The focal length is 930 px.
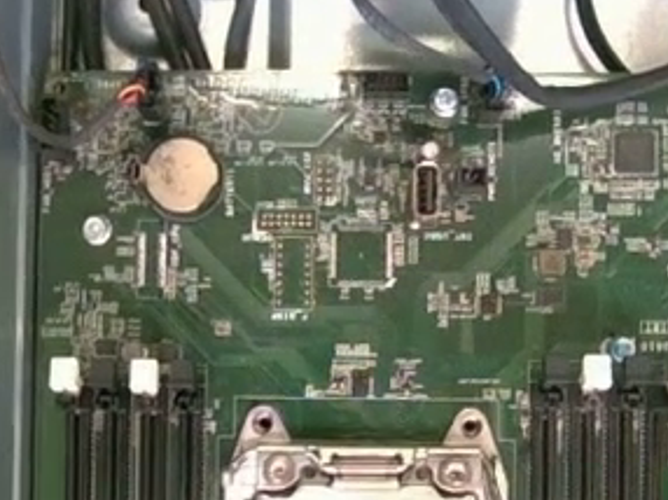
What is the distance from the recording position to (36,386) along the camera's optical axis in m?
0.248

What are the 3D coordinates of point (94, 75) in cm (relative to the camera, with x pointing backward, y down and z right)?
(-26.0, -4.7, -6.6)

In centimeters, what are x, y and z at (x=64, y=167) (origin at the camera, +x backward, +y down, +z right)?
(-25.8, -2.2, -7.4)

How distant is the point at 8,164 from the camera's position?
0.242m

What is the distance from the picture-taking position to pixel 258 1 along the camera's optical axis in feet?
0.918

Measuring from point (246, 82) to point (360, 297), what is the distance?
67 mm

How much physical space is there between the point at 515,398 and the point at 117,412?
0.106m

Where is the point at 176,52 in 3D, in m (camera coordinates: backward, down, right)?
(-0.271, -0.055, -0.045)

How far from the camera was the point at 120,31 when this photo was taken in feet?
0.911

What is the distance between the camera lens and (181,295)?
0.252 meters

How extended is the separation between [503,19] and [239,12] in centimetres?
7.6

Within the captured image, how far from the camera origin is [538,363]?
24.8cm

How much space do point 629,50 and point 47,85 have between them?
0.164 metres

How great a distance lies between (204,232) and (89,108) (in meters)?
0.047

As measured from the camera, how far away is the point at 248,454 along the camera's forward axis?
0.241 metres

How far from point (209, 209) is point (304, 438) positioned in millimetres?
67

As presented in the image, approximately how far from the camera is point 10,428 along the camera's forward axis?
0.237 meters

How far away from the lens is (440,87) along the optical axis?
0.259 metres
